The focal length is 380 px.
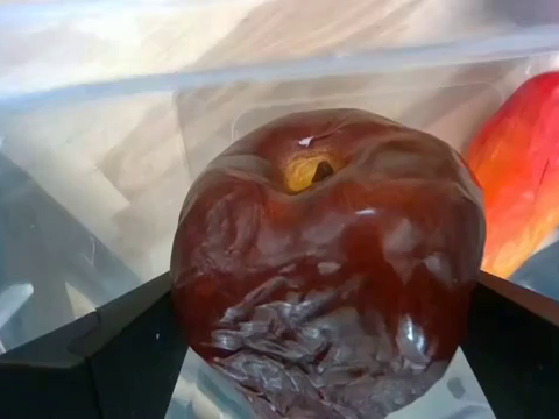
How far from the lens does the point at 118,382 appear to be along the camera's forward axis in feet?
0.216

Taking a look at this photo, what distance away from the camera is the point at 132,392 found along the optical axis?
70 millimetres

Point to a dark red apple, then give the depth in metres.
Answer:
(327,256), 0.071 metres

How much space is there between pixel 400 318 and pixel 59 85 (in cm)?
19.2

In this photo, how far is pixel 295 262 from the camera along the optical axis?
0.238 feet

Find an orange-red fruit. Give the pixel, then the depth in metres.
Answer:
(540, 164), 0.173 metres

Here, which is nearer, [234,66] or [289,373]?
[289,373]

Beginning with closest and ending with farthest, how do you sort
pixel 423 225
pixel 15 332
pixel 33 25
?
pixel 423 225, pixel 33 25, pixel 15 332

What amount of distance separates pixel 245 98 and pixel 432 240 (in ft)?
0.490

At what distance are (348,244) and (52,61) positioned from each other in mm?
181

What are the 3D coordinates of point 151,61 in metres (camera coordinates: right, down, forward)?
(-0.062, -0.072, 0.185)

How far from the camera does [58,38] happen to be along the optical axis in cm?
17.8

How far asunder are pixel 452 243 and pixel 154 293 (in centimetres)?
6.3

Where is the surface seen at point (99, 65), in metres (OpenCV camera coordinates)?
(-0.086, -0.069, 0.184)

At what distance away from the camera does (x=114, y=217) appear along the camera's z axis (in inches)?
8.64

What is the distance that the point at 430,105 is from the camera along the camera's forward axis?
0.205 metres

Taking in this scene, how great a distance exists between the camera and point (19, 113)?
0.190 metres

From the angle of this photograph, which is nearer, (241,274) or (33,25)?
(241,274)

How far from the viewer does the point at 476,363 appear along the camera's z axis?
0.089 m
